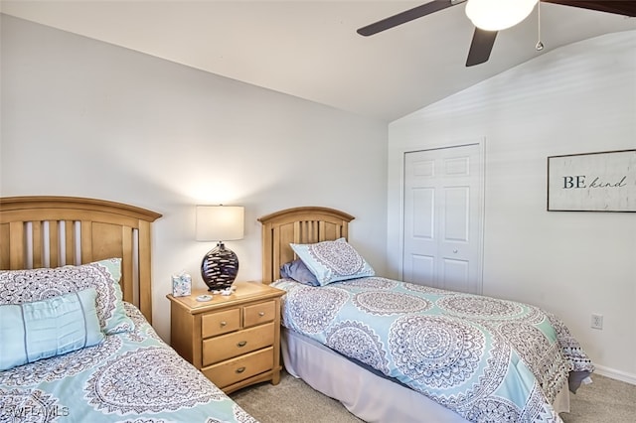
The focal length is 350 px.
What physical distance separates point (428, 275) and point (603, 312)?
1.55m

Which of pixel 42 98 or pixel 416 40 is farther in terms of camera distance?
pixel 416 40

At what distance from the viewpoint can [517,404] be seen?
1.60 metres

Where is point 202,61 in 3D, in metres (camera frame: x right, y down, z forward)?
(-0.85, -1.10, 2.57)

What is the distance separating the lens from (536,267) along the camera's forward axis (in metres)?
3.22

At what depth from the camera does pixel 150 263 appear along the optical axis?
2439 mm

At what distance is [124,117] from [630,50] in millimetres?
3805

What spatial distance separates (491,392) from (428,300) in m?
0.86

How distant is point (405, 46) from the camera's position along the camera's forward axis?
2.72 meters

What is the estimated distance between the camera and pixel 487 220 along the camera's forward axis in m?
3.52

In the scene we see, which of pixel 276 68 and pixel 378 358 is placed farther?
pixel 276 68

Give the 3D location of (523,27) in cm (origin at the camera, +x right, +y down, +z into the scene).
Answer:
(154, -139, 263)

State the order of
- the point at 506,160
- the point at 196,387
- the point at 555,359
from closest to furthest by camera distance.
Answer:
1. the point at 196,387
2. the point at 555,359
3. the point at 506,160

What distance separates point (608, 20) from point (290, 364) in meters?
3.57

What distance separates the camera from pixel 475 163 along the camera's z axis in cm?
359

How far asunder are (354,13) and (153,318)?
2.47m

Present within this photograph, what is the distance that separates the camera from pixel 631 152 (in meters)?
2.74

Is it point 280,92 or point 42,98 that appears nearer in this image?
point 42,98

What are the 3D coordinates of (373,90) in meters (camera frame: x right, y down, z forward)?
(0.53, -1.17, 3.39)

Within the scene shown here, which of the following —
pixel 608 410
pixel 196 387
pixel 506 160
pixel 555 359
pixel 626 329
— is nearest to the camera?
pixel 196 387

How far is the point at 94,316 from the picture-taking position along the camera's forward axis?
1.72 meters

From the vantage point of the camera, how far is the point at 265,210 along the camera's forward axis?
3119mm

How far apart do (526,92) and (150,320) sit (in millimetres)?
3693
